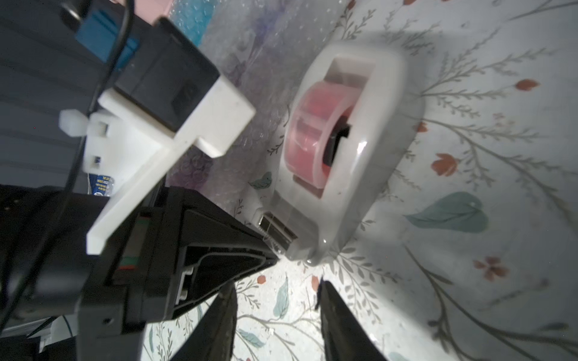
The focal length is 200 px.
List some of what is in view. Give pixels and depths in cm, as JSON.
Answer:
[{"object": "tape dispenser", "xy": [353, 175], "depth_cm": 9.5}]

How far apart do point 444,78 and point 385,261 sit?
10.6 centimetres

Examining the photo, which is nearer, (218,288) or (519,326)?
(519,326)

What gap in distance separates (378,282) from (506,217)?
2.69 inches

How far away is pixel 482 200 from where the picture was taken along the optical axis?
0.332 ft

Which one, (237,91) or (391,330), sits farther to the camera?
(391,330)

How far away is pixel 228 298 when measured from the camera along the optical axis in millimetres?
83

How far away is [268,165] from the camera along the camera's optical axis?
0.600 feet

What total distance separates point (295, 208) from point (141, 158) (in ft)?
0.26

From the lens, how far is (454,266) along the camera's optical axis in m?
0.10

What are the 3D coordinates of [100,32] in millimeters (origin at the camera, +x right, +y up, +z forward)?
(-74, 56, 83)

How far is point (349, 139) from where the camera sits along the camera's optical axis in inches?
3.65

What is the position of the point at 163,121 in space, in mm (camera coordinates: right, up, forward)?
(-43, 19, 75)

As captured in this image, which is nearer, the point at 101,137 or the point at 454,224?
the point at 101,137

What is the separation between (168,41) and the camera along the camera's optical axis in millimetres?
70

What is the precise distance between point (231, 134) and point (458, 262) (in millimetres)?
126

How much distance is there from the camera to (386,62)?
0.09m

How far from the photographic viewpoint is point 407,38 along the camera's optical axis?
5.20 inches
